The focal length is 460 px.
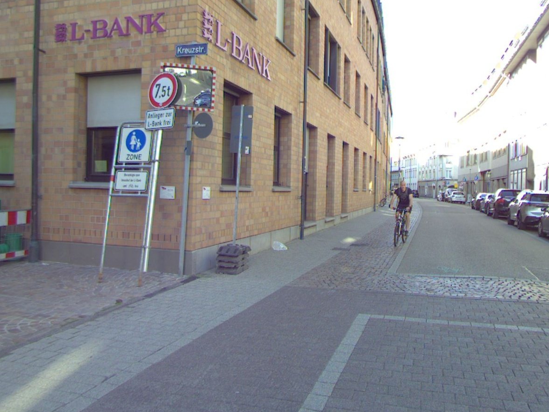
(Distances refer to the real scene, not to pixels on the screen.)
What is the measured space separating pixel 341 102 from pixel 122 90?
43.6 ft

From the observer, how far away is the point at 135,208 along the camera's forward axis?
822 cm

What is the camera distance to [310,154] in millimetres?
16087

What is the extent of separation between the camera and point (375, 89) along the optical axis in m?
33.8

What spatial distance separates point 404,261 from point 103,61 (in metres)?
6.95

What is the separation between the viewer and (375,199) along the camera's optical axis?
36284 mm

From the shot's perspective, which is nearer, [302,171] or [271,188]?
[271,188]

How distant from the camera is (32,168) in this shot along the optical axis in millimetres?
8858

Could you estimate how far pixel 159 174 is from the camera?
320 inches

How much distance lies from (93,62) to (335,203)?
12968mm

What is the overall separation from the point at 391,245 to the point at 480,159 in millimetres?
49090

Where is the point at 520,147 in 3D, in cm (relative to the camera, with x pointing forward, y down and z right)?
(3504, -431, 1898)

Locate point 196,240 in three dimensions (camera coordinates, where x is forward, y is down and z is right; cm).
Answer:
(820, 59, -138)

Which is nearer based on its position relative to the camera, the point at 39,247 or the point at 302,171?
the point at 39,247

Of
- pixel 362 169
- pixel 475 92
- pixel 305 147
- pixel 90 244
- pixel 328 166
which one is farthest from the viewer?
pixel 475 92

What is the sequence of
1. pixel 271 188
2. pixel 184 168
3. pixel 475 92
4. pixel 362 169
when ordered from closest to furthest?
pixel 184 168, pixel 271 188, pixel 362 169, pixel 475 92

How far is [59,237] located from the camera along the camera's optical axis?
896cm

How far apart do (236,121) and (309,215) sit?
8.09m

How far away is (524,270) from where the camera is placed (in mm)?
8484

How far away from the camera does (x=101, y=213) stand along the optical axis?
7669mm

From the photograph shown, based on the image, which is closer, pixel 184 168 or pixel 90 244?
pixel 184 168

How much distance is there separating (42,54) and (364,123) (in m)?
20.7

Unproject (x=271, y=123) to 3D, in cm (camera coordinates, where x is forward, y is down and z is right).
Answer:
(1334, -231, -7)
